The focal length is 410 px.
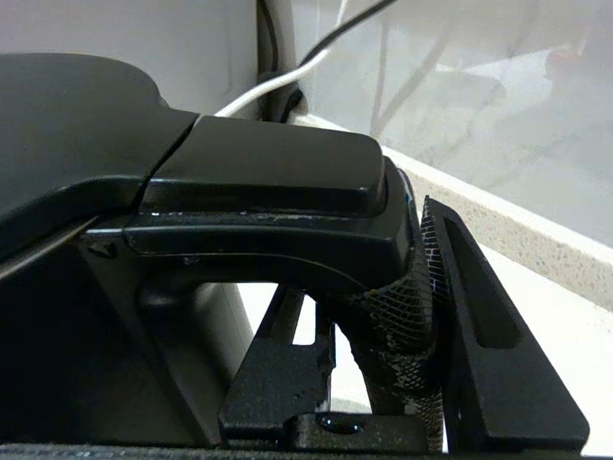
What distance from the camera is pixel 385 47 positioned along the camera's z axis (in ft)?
1.358

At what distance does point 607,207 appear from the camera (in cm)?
30.8

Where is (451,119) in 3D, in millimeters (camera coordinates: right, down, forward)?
(141, -108, 390)

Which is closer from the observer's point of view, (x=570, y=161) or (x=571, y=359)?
(x=571, y=359)

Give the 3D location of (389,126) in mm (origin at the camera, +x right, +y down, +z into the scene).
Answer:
(91, -116, 451)

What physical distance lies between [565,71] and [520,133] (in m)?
0.061

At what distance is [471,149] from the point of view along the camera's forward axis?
385 mm

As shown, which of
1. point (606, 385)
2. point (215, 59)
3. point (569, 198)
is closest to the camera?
point (606, 385)

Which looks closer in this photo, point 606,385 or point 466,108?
point 606,385

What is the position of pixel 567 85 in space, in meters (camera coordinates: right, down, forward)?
(0.202, -0.112, 0.298)

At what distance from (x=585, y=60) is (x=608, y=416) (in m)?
0.247

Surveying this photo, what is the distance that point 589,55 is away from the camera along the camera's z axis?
279 millimetres

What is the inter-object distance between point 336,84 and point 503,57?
0.670 feet

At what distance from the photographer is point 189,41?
18.24 inches

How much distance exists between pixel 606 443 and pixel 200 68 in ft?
1.661

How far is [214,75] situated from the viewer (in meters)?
0.507

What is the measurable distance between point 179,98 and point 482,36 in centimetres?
32.7

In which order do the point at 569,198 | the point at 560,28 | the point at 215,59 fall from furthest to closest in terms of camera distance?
the point at 215,59 → the point at 569,198 → the point at 560,28

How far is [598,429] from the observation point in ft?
0.740

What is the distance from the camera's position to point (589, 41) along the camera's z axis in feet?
0.906

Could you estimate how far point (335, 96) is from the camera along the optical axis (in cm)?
49.3

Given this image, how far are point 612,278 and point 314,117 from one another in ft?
1.222

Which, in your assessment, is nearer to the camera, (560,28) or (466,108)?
(560,28)
